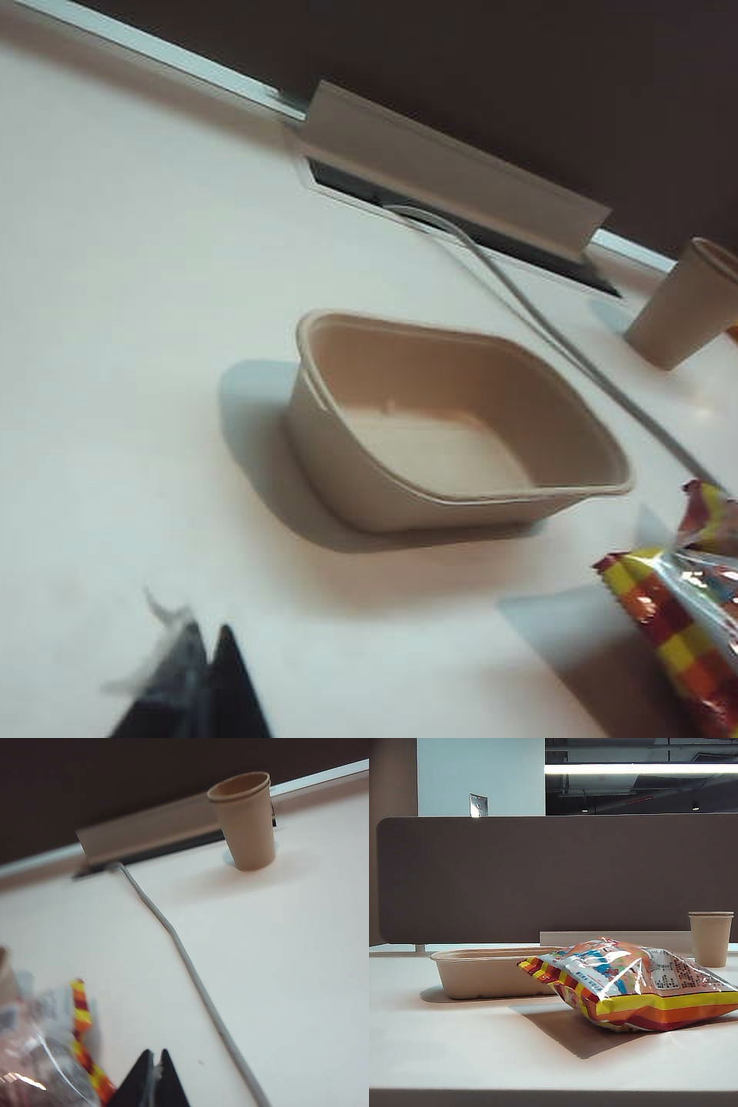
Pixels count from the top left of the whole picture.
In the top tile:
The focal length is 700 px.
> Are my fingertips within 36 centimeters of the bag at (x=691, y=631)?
yes
